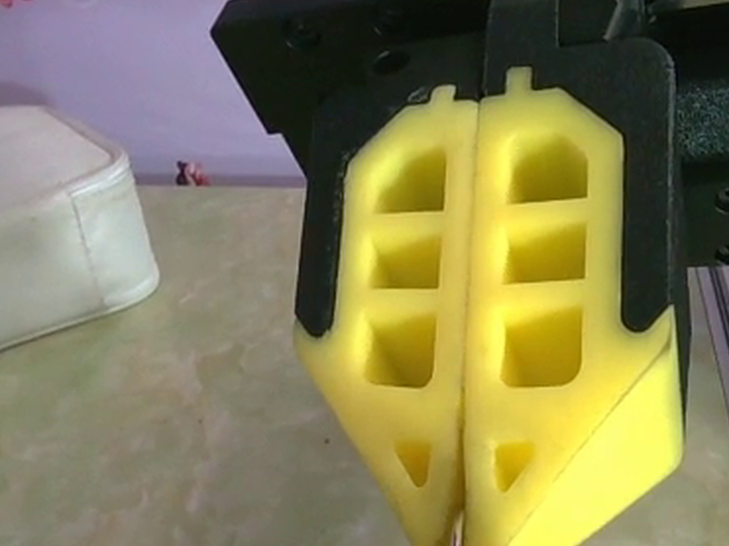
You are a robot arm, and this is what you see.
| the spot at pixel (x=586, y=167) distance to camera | 10cm |
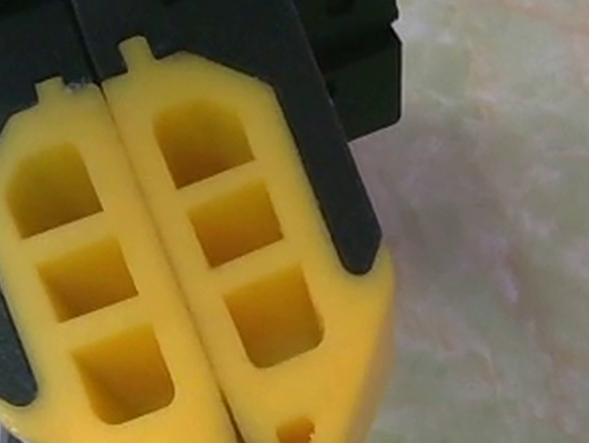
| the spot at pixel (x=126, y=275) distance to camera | 10cm |
